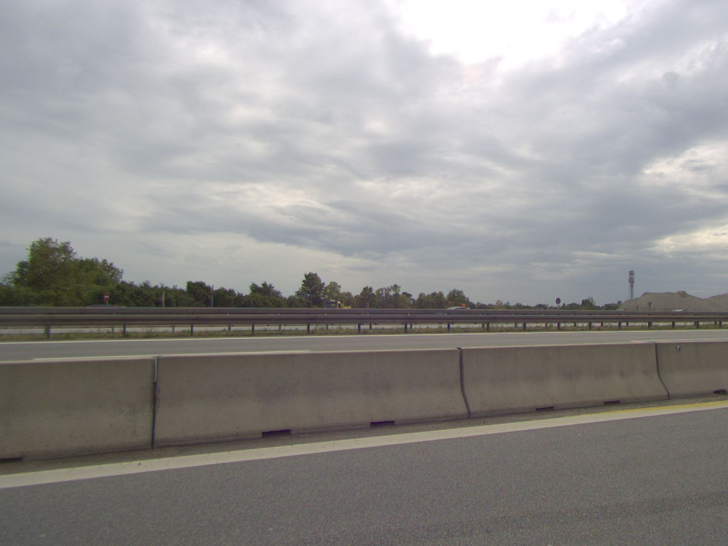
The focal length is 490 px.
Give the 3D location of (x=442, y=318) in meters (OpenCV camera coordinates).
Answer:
(3.24, 1.79, 19.83)

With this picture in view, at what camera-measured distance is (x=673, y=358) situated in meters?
7.37

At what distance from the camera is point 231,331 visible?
1727 centimetres

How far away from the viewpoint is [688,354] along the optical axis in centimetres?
754

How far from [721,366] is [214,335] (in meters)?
13.4

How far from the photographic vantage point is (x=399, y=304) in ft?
72.9

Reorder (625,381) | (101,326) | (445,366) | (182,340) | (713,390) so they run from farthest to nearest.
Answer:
(101,326), (182,340), (713,390), (625,381), (445,366)

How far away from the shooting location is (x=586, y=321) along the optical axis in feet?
75.9

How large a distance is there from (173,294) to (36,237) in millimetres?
20689

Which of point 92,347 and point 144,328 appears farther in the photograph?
point 144,328

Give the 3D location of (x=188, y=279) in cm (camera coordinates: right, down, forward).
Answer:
(-2068, 78, 5947)

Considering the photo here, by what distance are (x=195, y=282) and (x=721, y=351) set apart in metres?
57.8

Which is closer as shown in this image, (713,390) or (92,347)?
(713,390)

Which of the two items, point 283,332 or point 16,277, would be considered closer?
point 283,332

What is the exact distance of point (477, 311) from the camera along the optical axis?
79.2ft

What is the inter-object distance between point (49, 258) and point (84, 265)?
15.0m

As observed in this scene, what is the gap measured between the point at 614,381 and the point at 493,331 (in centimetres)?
1211

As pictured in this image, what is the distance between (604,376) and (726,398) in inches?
74.8

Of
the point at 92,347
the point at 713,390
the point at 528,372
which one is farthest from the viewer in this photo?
the point at 92,347

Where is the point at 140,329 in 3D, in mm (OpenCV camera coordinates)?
(-8113, 1993, 18398)

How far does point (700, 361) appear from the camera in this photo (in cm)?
754

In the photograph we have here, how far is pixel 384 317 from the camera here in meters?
19.0

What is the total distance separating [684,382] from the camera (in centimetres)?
725
